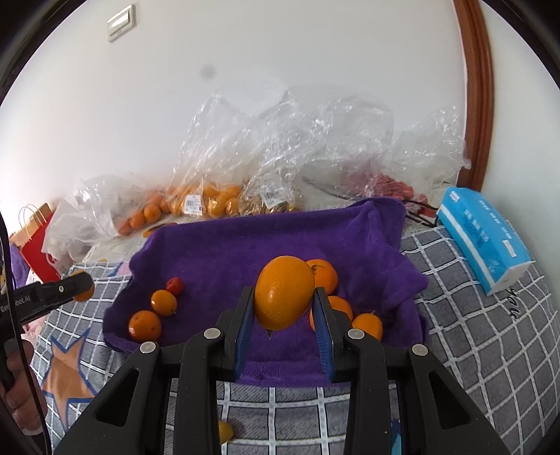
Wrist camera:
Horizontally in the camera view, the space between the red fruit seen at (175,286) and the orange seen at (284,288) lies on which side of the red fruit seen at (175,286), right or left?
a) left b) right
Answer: b
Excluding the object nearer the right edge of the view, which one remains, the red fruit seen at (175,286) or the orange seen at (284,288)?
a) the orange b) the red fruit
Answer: b
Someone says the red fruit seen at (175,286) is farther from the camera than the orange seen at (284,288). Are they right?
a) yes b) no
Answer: a
